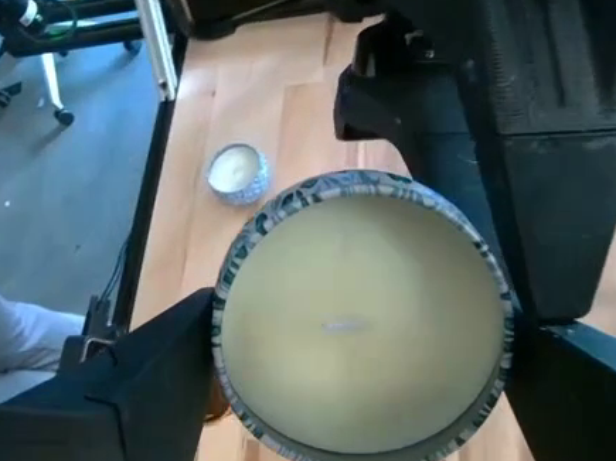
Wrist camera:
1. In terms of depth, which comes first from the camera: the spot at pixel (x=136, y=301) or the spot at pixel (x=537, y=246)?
The spot at pixel (x=537, y=246).
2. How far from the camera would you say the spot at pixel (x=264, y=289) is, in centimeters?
9.1 centimeters.
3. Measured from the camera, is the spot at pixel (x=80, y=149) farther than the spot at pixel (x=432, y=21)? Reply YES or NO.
YES.
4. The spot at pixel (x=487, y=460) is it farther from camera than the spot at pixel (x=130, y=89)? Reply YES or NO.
NO.
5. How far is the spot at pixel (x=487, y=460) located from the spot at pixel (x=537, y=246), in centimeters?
33.3 centimeters.
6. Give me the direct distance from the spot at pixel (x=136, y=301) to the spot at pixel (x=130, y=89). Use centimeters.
155.7 centimeters.
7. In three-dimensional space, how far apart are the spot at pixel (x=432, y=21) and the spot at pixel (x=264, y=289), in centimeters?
6.2 centimeters.
